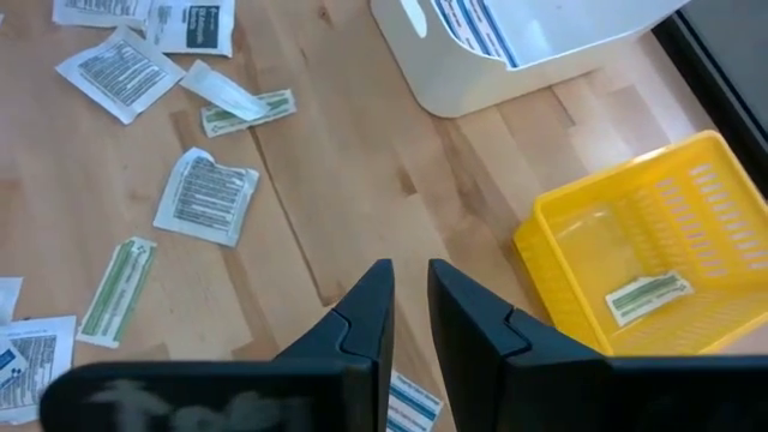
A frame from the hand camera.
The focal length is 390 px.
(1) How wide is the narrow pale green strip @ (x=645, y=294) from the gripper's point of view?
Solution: Side to side, the width of the narrow pale green strip @ (x=645, y=294) is about 0.9 inches.
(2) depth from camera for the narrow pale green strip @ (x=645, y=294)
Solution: Relative to the camera, the narrow pale green strip @ (x=645, y=294) sits at a depth of 10.6 inches.
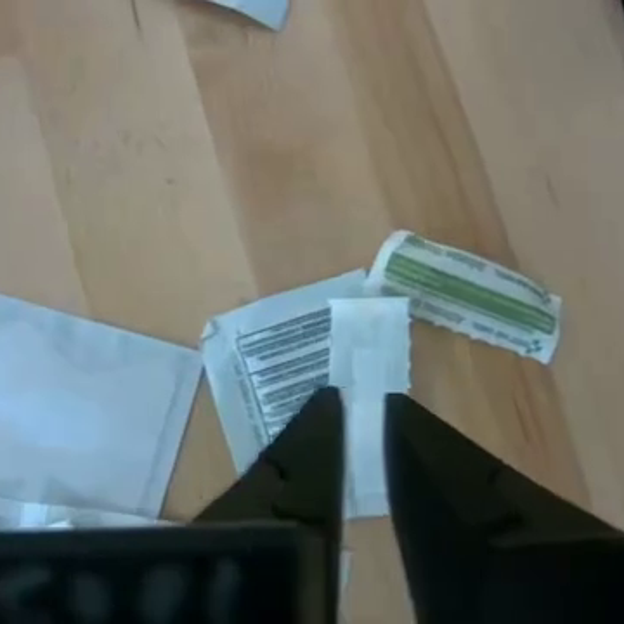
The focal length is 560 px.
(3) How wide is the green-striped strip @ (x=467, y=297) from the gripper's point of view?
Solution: Side to side, the width of the green-striped strip @ (x=467, y=297) is about 0.9 inches.
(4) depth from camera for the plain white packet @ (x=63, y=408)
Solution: Relative to the camera, the plain white packet @ (x=63, y=408) sits at a depth of 6.0 inches.
